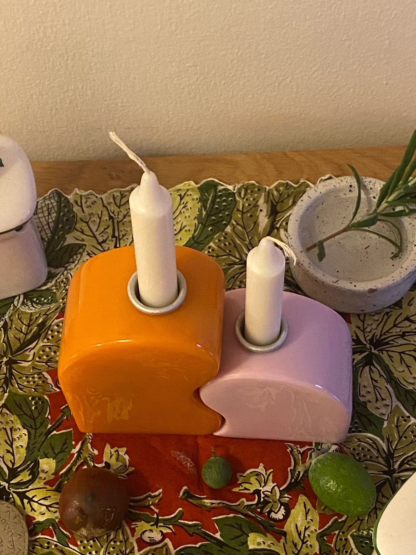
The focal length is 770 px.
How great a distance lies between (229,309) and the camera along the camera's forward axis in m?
0.62

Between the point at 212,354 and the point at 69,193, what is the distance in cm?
33

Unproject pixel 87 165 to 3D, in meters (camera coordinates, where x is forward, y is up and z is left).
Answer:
(0.86, 0.12, 0.13)

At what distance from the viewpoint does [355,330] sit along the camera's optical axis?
717mm

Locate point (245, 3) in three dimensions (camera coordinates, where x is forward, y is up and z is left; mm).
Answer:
(730, 240, -36)

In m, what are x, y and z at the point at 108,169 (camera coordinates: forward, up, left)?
(0.86, 0.11, 0.10)

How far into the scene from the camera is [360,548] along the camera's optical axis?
0.59 meters

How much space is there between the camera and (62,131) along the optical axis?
33.6 inches

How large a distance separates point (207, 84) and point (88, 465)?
1.29 ft

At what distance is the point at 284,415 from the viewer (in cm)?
62

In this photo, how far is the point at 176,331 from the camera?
1.86 ft

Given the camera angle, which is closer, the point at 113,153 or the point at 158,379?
the point at 158,379

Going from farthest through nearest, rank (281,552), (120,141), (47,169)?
(47,169)
(281,552)
(120,141)

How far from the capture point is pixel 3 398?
27.3 inches

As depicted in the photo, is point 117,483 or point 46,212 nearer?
point 117,483

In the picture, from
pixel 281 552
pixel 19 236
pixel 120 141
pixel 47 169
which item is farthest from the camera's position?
pixel 47 169

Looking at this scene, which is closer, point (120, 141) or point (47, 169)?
point (120, 141)

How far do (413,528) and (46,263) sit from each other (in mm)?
438

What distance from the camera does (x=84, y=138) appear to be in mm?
859

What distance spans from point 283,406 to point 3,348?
0.91 feet

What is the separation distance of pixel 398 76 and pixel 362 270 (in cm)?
21

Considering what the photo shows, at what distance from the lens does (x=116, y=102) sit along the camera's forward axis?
0.82 m

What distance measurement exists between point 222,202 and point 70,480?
335 millimetres
